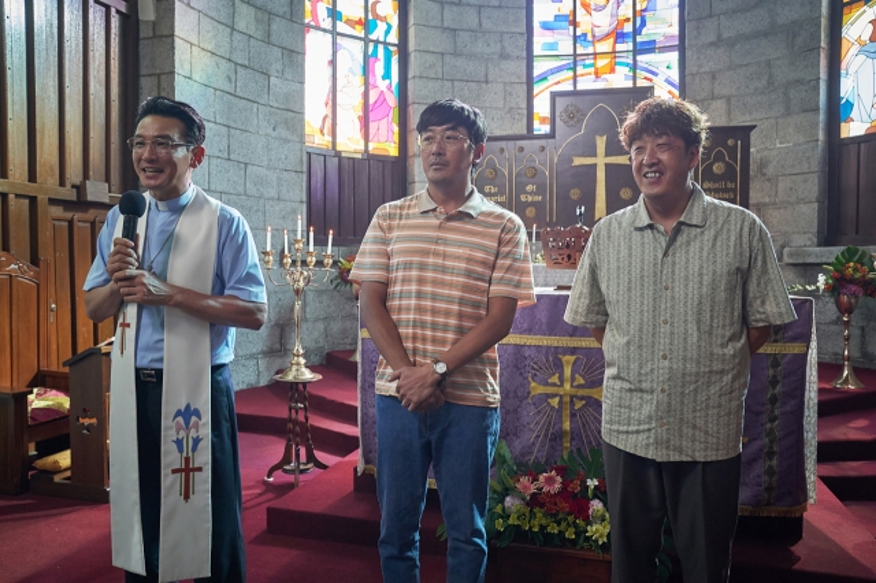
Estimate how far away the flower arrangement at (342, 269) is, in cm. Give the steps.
Edges: (346, 256), (341, 287)
Real size ~ 28.9 cm
Size in pixels = sqrt((346 - 341)**2 + (287 - 256)**2) = 31 px
Focal length ~ 690 px
Depth = focal length * real size / size in pixels = 690 * 28.9 / 31 = 643.3 cm
